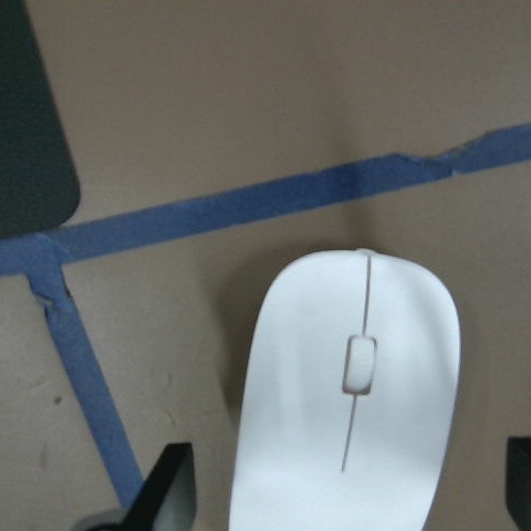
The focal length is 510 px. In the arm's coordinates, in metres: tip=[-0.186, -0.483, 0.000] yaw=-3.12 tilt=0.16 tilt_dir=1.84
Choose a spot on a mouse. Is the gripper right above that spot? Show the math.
Mouse: at (352, 378)
Spot straight below the gripper: (347, 454)
Error right in the picture ≈ 0.000 m
Error up in the picture ≈ 0.033 m
Picture right, in the arm's axes = (cos(yaw), sin(yaw)) = (cos(-3.12), sin(-3.12)) = (-1.000, -0.022)
Picture up, in the arm's axes = (-sin(yaw), cos(yaw)) = (0.022, -1.000)
Move = error right · picture right + error up · picture up = 0.000 · (-1.000, -0.022) + 0.033 · (0.022, -1.000) = (0.001, -0.033) m
New position = tip + move = (-0.186, -0.483) + (0.001, -0.033) = (-0.185, -0.516) m
Distance to move = √(0.001² + (-0.033)²) = 0.033 m
Lined up (within 0.02 m)? 0.033 ≥ 0.02, so no
